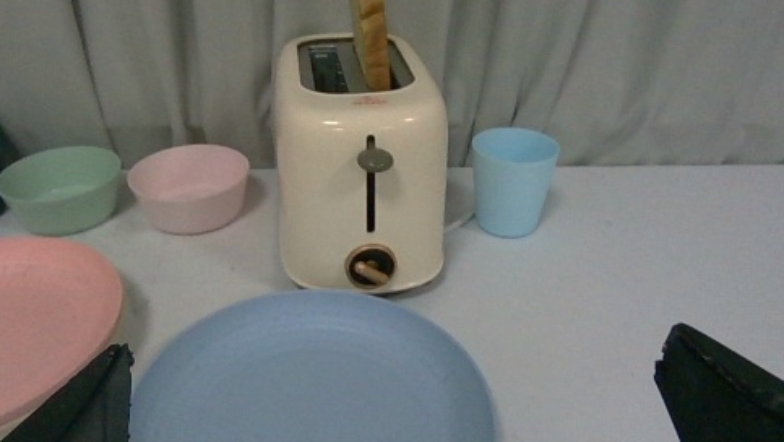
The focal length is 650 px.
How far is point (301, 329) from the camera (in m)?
0.483
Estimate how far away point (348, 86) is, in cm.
50.8
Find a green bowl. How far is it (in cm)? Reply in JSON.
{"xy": [73, 199], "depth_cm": 60.6}
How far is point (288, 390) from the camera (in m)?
0.436
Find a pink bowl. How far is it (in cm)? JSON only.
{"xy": [184, 174], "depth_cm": 68.1}
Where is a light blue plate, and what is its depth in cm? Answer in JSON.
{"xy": [314, 437], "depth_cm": 40.2}
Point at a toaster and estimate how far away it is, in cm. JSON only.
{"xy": [361, 153], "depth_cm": 44.9}
